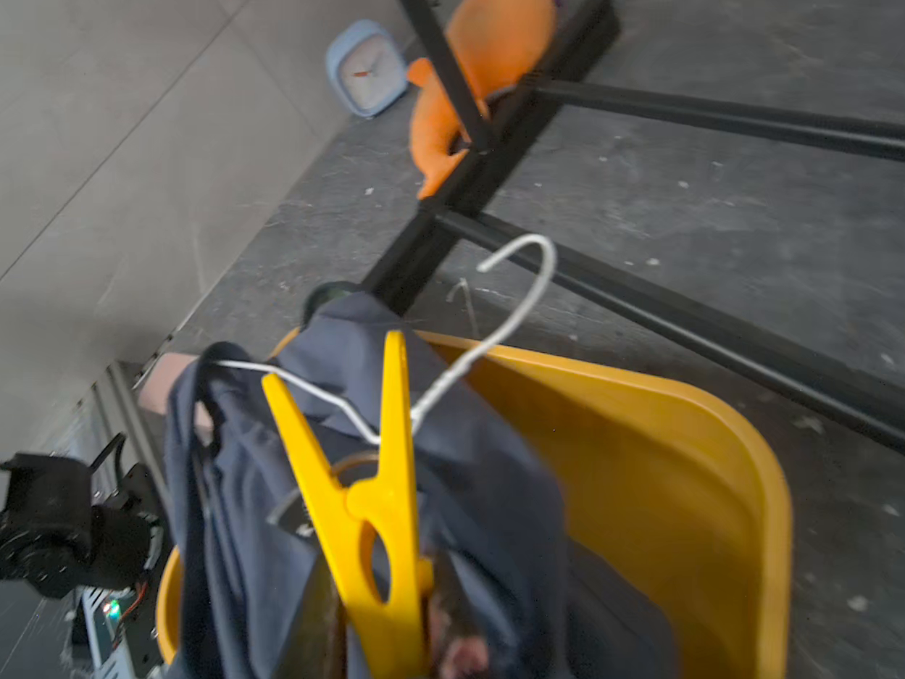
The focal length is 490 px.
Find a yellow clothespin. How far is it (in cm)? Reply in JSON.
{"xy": [371, 508], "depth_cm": 8.8}
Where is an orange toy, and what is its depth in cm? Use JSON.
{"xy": [501, 25], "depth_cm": 47.9}
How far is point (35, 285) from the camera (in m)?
0.617
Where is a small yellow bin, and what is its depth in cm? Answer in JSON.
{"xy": [675, 493], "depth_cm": 27.7}
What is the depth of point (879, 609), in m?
0.222
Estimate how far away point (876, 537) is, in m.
0.233
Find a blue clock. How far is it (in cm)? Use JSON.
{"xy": [366, 67], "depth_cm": 62.1}
